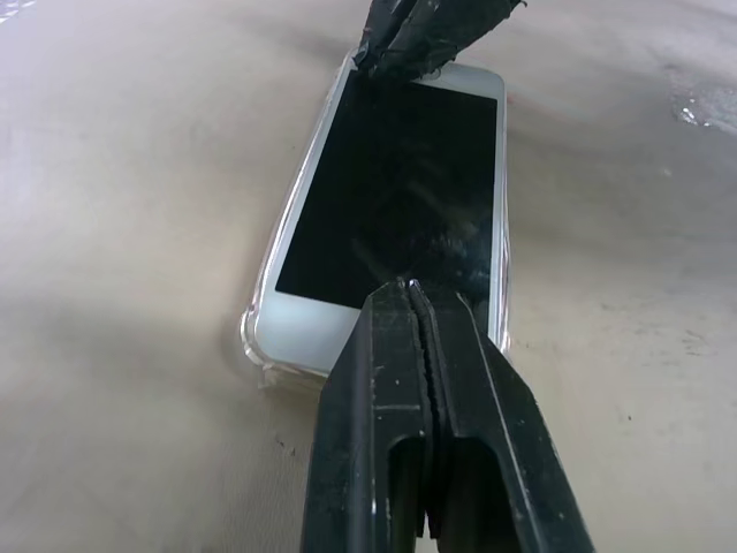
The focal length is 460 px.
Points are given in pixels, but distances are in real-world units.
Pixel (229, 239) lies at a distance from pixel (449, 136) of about 2.8 inches.
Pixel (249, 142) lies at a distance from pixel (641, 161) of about 5.3 inches.
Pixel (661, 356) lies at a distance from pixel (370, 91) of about 4.4 inches.
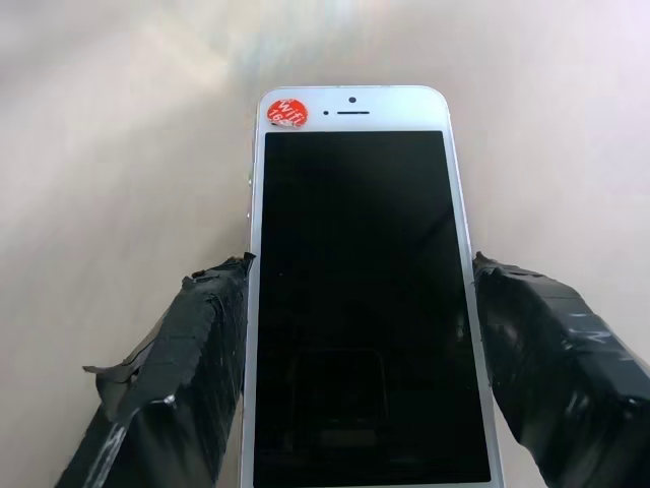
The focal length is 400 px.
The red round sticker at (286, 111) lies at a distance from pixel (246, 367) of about 3.0 inches.
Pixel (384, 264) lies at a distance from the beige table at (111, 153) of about 4.0 inches.
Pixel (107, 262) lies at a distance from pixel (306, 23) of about 4.7 inches.
